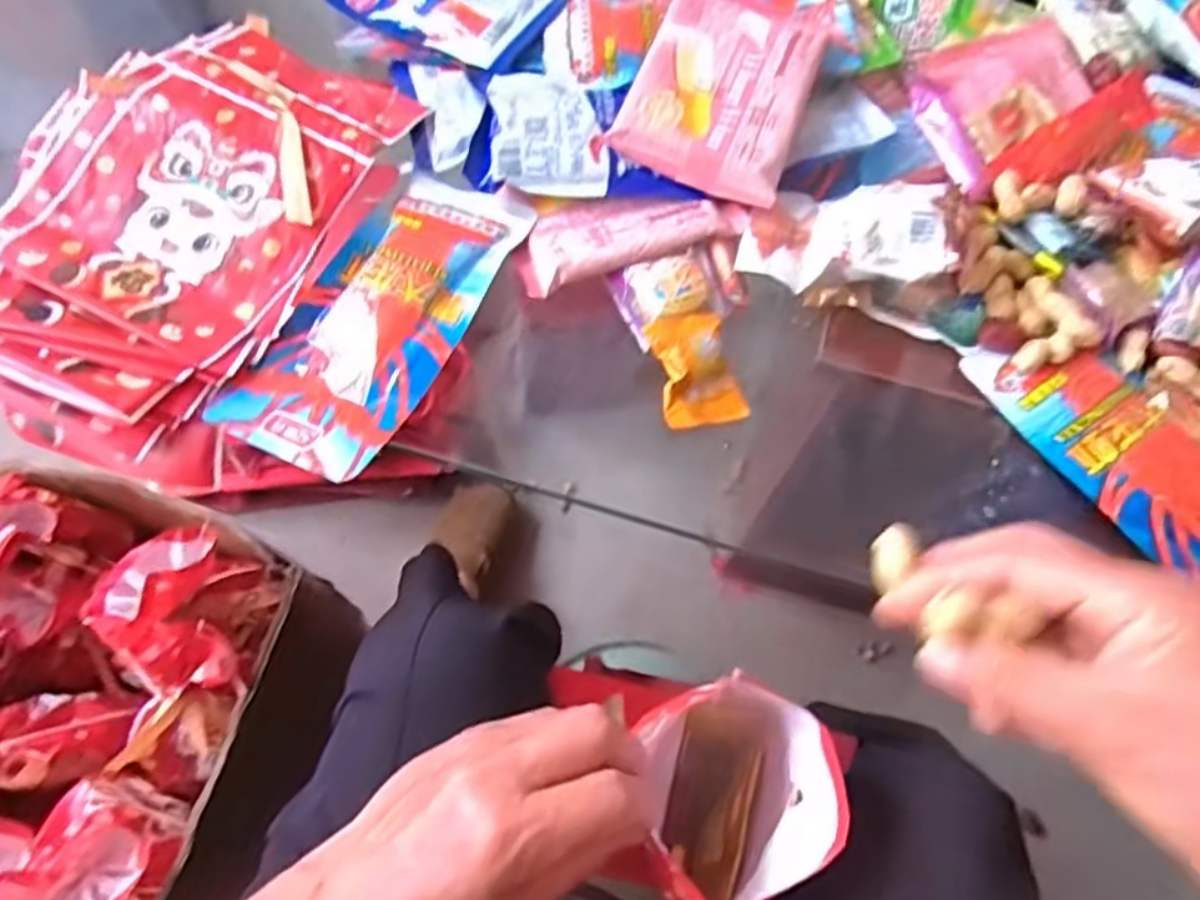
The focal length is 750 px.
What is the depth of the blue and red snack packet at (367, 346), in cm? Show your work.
Endpoints: (494, 194), (272, 456)
True size ~ 19.3 cm
Size in the image = sqrt((494 - 272)**2 + (456 - 194)**2) = 343 px
Depth = focal length * true size / size in the image = 750 * 19.3 / 343 = 42.2 cm
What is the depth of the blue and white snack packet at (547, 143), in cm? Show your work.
Endpoints: (464, 164), (613, 164)
True size ~ 9.1 cm
Size in the image = 613 - 464 = 149 px
Depth = focal length * true size / size in the image = 750 * 9.1 / 149 = 45.8 cm
